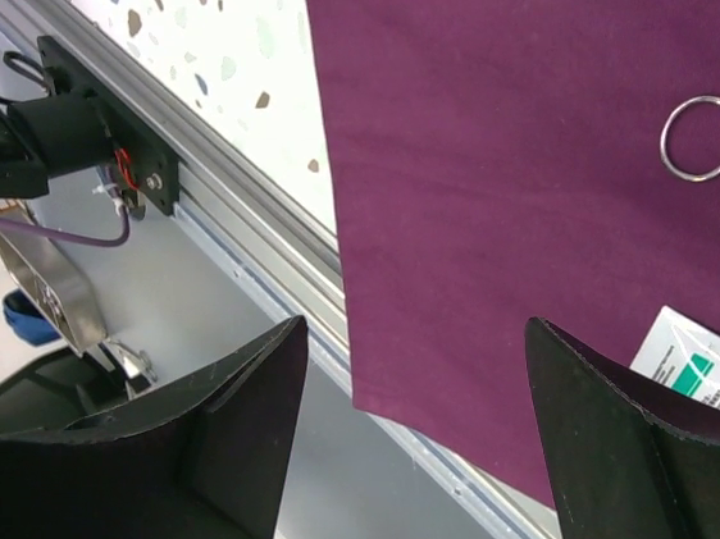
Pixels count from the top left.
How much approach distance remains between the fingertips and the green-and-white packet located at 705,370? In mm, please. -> 12mm
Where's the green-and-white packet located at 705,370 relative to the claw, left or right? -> Right
